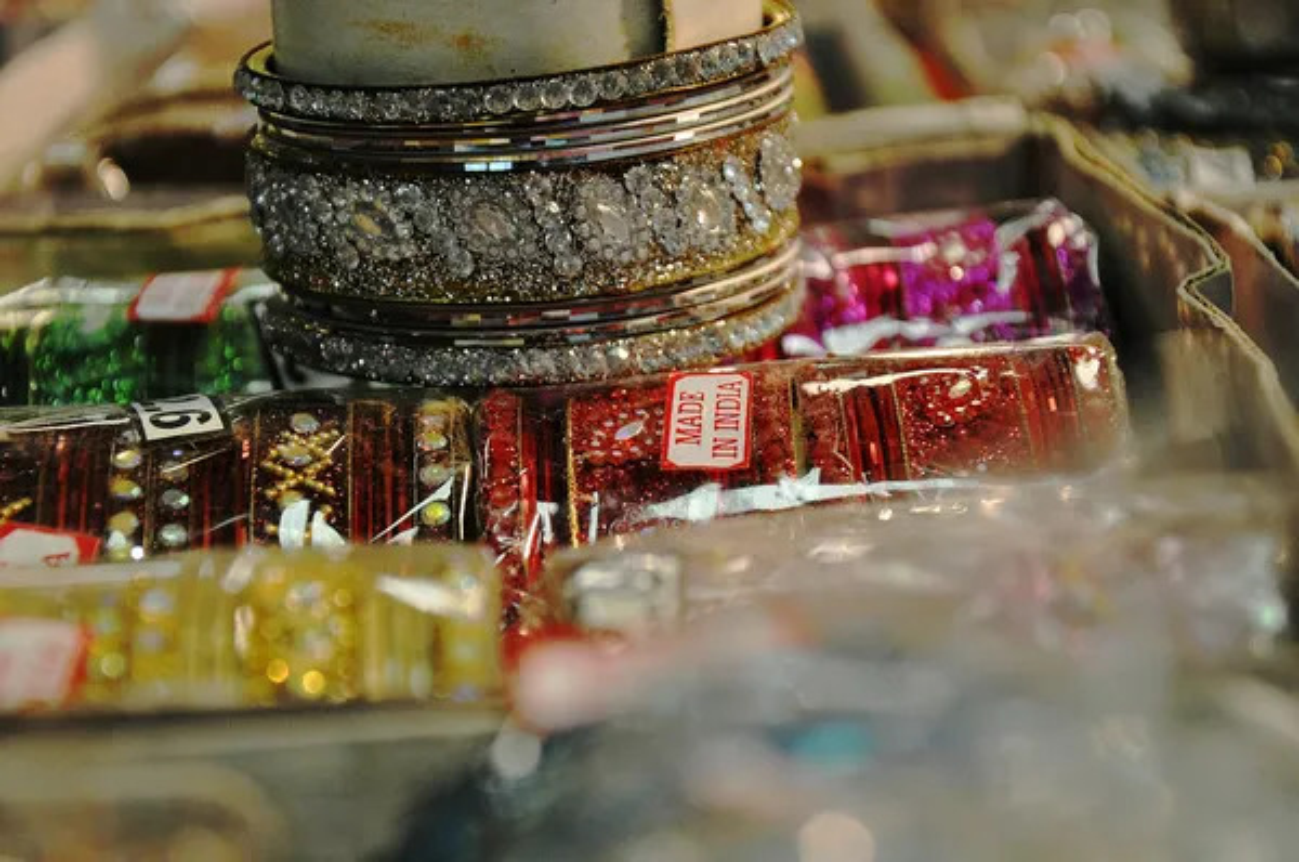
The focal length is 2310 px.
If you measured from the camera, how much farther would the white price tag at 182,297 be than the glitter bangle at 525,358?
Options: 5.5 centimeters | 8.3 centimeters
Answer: 5.5 centimeters
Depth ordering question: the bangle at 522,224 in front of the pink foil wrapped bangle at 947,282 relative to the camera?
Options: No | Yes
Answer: Yes
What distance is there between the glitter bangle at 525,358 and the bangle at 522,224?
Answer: 1.7 centimeters
